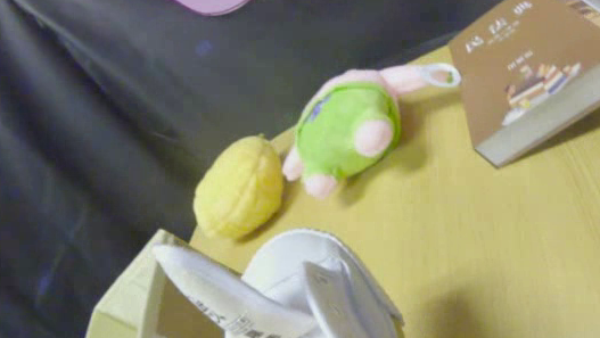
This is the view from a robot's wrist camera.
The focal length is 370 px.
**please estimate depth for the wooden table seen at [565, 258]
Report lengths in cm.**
20.8 cm.

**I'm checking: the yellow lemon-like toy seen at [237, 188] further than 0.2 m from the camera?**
Yes.

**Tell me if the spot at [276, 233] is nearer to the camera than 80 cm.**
Yes.

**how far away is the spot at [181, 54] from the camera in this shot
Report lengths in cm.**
90.3 cm.

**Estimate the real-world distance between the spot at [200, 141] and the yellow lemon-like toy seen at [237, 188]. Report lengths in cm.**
58.2 cm.

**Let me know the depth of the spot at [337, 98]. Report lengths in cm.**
42.0 cm.

